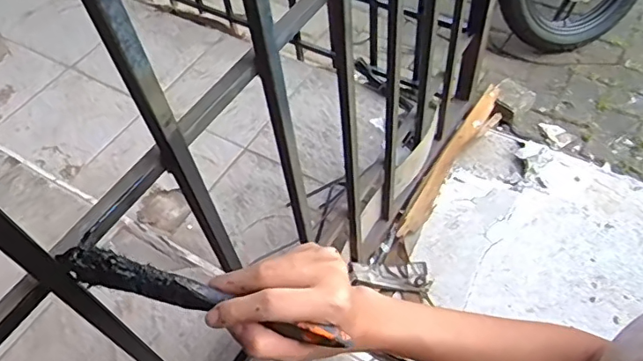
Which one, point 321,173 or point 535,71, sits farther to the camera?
point 535,71

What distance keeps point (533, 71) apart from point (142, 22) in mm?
1102

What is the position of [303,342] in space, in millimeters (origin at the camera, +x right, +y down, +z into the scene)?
(-11, 101, 329)

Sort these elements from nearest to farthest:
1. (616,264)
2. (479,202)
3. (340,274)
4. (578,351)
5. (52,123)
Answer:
(340,274)
(578,351)
(616,264)
(479,202)
(52,123)

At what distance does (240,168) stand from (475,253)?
0.515 m

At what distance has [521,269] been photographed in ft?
2.972

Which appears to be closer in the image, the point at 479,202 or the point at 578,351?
the point at 578,351

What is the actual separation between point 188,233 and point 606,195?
0.812 m

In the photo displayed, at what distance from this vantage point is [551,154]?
106.5 cm

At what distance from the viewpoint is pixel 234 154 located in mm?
1162

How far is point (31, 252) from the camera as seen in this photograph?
0.984ft

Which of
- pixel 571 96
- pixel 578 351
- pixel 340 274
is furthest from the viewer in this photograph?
pixel 571 96

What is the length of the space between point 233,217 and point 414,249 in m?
0.370

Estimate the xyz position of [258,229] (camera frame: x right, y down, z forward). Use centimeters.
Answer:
(-12.5, 9.7, 104.3)

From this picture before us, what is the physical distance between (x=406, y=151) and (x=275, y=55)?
28.19 inches

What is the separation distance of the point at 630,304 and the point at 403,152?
48.8 centimetres

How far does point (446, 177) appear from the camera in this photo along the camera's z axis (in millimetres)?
1060

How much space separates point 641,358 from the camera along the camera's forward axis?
14.21 inches

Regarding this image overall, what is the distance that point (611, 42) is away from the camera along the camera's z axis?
153.0cm

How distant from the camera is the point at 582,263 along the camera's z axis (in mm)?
910

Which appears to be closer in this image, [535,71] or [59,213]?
[59,213]

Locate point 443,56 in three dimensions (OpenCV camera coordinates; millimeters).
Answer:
(215, -218, 927)

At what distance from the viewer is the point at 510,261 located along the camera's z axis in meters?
0.915
